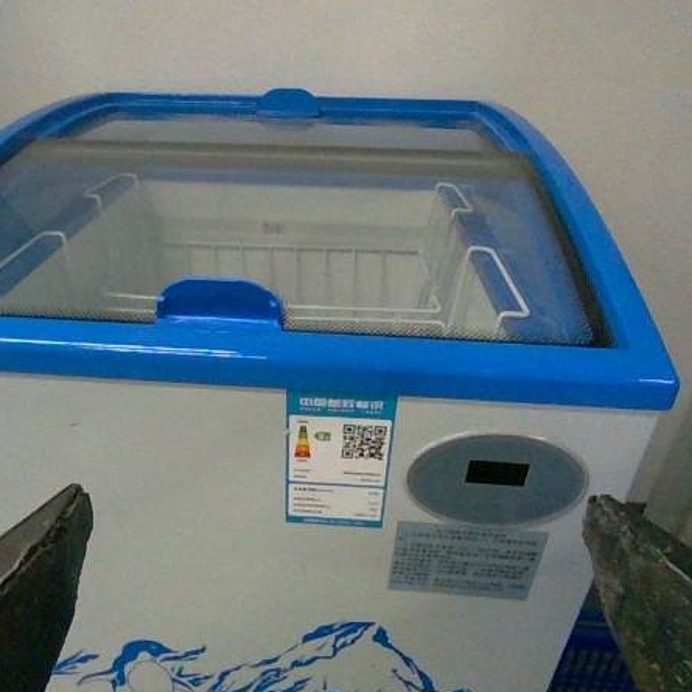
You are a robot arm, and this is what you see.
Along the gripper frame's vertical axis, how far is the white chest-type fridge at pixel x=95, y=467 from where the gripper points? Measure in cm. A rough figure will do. down by 18 centimetres
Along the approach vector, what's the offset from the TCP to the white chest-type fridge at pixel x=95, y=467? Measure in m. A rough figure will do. 0.25 metres
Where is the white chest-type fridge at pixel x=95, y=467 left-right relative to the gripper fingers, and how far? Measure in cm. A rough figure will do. left by 13 centimetres
